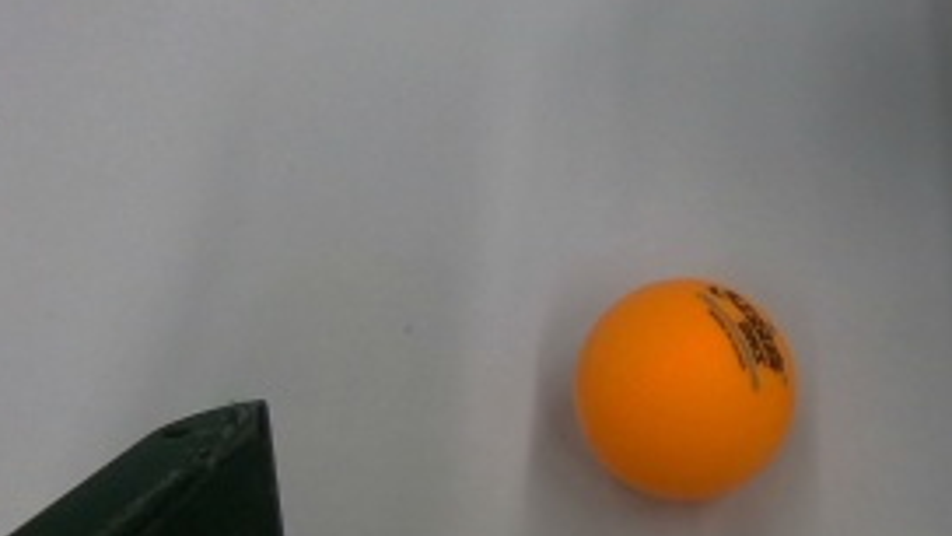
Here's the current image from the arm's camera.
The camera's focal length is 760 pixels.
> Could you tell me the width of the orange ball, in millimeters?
37 mm.
